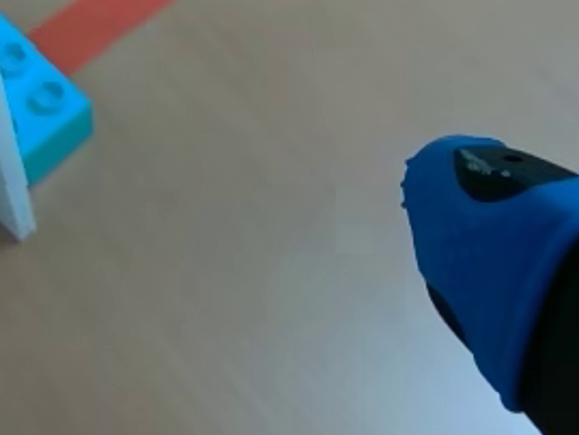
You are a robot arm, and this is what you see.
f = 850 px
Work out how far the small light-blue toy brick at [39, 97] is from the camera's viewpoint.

21.7 centimetres or so.

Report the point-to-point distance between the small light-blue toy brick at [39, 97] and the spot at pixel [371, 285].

It comes to 10.4 centimetres.

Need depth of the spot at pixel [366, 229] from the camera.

24.6 centimetres from the camera.

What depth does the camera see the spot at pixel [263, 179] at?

Somewhere near 24.7 centimetres.

